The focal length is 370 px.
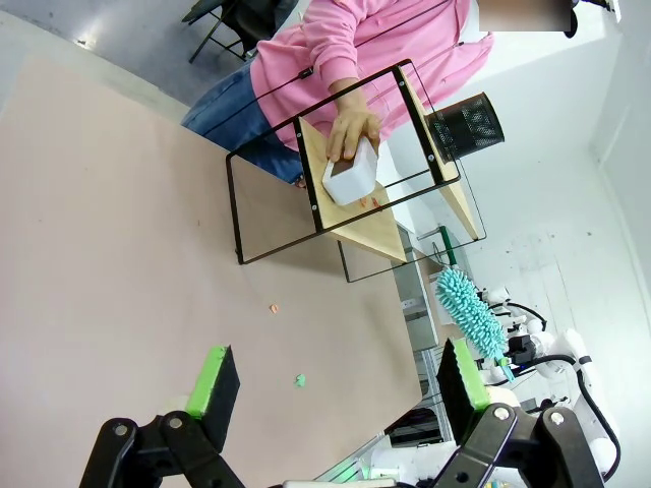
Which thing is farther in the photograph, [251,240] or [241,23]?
[241,23]

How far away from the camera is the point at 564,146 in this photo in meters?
3.115

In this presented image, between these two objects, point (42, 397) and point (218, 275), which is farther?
point (218, 275)

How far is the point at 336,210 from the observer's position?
0.552m

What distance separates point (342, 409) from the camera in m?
0.684

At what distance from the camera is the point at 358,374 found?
795mm

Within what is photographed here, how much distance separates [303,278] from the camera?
72.8 cm

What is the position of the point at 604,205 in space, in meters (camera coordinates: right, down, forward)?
(2.717, -0.565, 2.945)

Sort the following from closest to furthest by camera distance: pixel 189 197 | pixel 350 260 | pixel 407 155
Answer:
1. pixel 189 197
2. pixel 350 260
3. pixel 407 155

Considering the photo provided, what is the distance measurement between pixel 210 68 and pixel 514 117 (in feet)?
8.022

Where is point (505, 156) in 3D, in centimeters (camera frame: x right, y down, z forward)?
(168.1, -103.9, 322.3)

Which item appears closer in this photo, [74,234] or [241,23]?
[74,234]

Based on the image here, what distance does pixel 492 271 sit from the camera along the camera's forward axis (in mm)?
3384

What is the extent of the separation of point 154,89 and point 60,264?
4.735 ft

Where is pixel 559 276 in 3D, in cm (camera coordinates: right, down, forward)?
(215.1, 12.9, 303.0)

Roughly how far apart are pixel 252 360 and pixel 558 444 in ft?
1.560

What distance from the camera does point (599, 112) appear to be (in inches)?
104.50

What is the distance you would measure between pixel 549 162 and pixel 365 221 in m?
3.642

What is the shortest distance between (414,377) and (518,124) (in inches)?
106.40

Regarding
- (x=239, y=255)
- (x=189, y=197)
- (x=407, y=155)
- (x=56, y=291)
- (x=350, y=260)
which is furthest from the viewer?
(x=407, y=155)

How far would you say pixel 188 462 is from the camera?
0.255 feet

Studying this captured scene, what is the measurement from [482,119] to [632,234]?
347.0cm

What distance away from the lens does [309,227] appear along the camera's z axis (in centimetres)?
83.2
